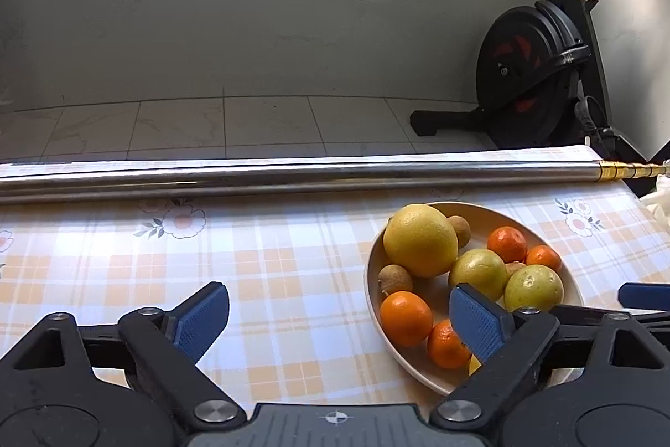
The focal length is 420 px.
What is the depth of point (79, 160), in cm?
104.7
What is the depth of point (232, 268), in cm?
31.5
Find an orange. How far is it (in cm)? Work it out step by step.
Position in the image: (405, 315)
Opposite edges: (387, 336), (423, 300)
Size in the image = sqrt((423 - 387)^2 + (336 - 300)^2) = 51 px
True size ≈ 3.5 cm
Depth = focal length * true size / size in the image = 420 * 3.5 / 51 = 28.8 cm
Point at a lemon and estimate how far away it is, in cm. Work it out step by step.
Position in the image: (420, 240)
Opposite edges: (390, 219), (453, 261)
Size in the image = sqrt((453 - 390)^2 + (261 - 219)^2) = 76 px
True size ≈ 5.9 cm
Depth = focal length * true size / size in the image = 420 * 5.9 / 76 = 32.6 cm
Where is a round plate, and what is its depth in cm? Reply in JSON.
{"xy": [484, 220], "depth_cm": 37.3}
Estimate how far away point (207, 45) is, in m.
1.231
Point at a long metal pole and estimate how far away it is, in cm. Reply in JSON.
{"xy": [285, 178], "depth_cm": 37.7}
